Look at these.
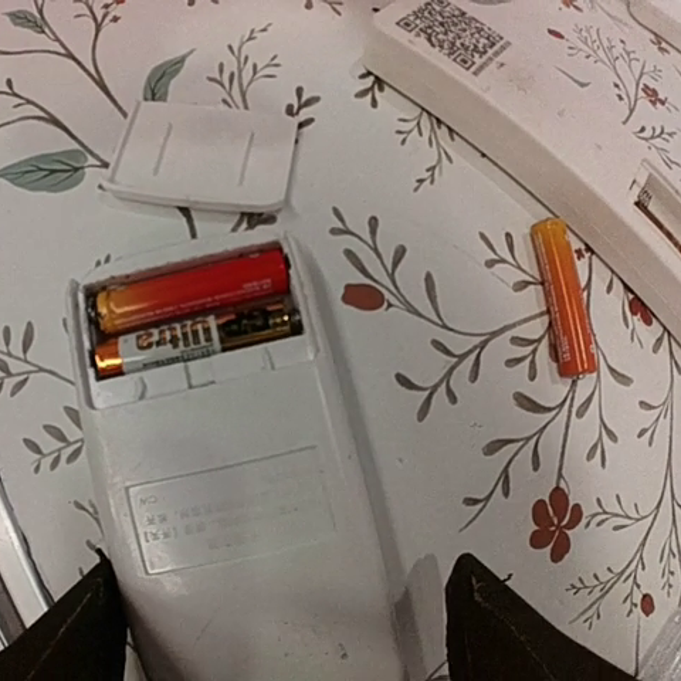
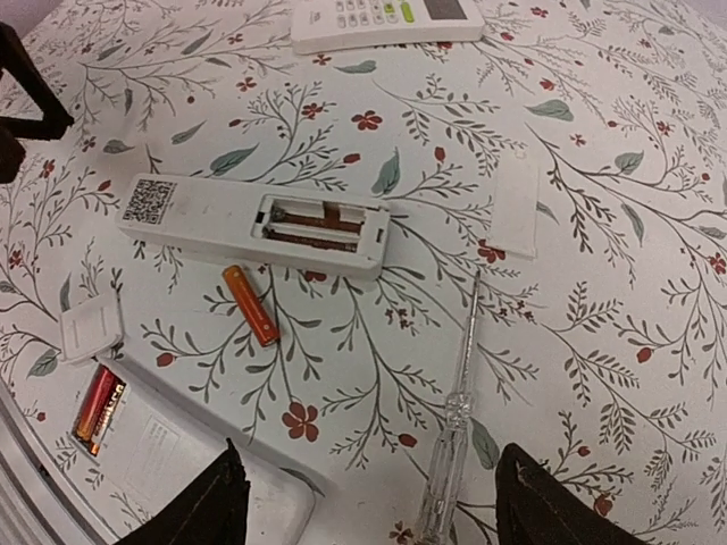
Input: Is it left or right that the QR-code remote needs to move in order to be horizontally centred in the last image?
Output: right
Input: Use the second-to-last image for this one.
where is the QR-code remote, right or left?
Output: right
